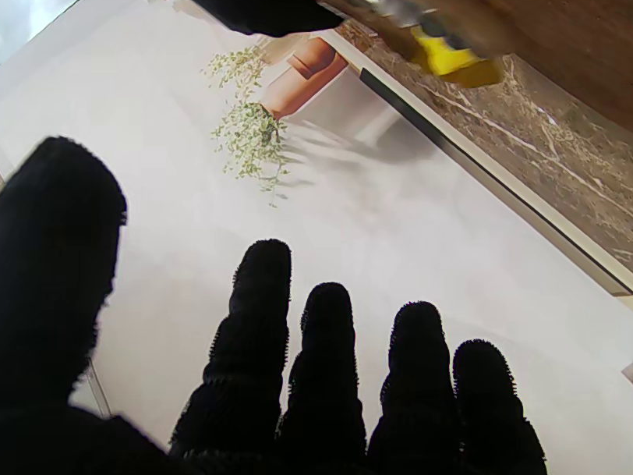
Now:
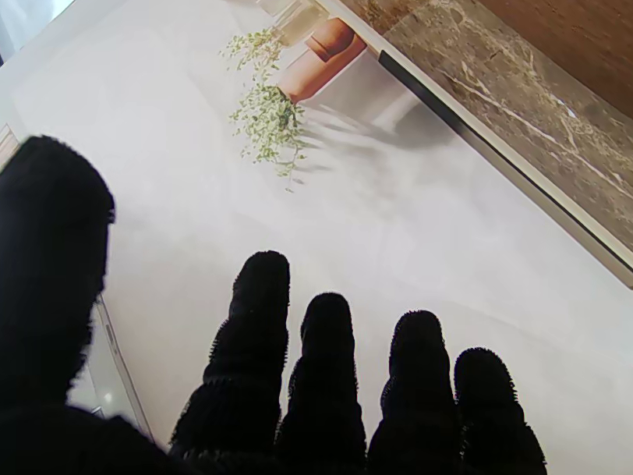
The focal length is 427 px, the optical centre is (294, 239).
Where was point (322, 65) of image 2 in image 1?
[304, 82]
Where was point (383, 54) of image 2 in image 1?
[364, 71]
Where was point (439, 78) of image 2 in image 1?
[420, 92]
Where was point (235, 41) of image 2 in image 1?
[217, 60]
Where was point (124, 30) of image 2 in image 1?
[104, 49]
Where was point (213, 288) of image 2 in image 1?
[196, 308]
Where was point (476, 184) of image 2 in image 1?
[458, 197]
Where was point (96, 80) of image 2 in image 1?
[75, 99]
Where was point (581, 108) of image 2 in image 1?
[561, 114]
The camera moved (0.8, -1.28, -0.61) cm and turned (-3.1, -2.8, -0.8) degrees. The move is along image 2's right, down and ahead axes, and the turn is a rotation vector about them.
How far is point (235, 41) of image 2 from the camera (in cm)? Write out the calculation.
Match in image 1: (217, 60)
Lens distortion: small
Corrected for the turn = (217, 60) rotated by (3.1, 2.8, 0.8) degrees = (239, 33)
Disparity in y = 33 - 41 = -8 px, too small to triangulate
Depth ≈ 82.1 cm
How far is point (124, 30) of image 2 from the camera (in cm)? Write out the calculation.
Match in image 1: (104, 49)
Lens distortion: small
Corrected for the turn = (104, 49) rotated by (3.1, 2.8, 0.8) degrees = (127, 22)
Disparity in y = 22 - 30 = -8 px, too small to triangulate
Depth ≈ 94.8 cm
